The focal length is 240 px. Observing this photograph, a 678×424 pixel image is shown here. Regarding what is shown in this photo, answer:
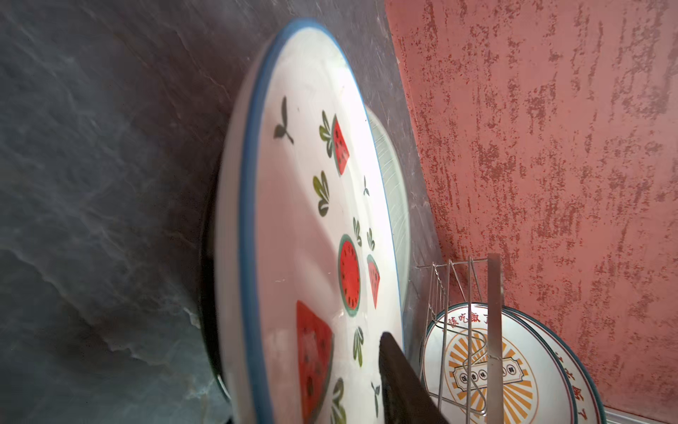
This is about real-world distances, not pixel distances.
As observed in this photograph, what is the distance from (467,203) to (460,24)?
28.2 centimetres

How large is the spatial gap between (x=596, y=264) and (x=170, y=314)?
629mm

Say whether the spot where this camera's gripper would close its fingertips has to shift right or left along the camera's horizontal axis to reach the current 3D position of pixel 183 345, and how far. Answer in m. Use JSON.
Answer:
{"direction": "left", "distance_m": 0.068}

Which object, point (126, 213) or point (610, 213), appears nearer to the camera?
point (126, 213)

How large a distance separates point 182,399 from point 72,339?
1.98 inches

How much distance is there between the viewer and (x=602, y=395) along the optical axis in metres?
0.63

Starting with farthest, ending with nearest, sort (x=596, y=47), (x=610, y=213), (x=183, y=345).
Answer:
1. (x=610, y=213)
2. (x=596, y=47)
3. (x=183, y=345)

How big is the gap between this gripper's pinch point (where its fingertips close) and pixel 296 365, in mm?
23

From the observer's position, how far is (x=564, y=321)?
0.53 metres

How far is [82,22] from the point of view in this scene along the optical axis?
0.282 feet

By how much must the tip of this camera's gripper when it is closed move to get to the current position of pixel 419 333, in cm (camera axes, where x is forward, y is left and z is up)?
(29.5, -13.7, -13.6)

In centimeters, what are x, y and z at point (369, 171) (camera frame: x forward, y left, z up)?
(20.8, -2.9, 3.2)

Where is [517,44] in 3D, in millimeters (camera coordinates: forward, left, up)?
(310, -236, 202)

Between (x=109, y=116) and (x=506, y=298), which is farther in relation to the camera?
(x=506, y=298)

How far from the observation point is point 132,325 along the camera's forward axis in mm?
94

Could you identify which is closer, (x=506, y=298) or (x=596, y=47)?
(x=596, y=47)

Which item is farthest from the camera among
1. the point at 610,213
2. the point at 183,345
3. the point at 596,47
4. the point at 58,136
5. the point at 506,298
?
the point at 506,298

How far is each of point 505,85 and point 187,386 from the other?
1.493ft

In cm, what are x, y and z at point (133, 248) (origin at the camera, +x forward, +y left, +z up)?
(9.4, 8.1, -1.4)

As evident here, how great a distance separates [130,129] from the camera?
0.10 meters

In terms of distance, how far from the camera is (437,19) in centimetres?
33.1

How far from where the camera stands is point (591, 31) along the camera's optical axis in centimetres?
27.5

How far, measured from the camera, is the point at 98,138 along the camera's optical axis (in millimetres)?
88

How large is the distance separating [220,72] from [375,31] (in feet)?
0.80

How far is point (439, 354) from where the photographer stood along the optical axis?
1.113ft

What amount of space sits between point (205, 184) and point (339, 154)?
8.3 cm

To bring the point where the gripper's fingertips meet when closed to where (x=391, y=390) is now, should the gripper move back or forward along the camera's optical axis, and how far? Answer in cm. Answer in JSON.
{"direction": "back", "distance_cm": 2.1}
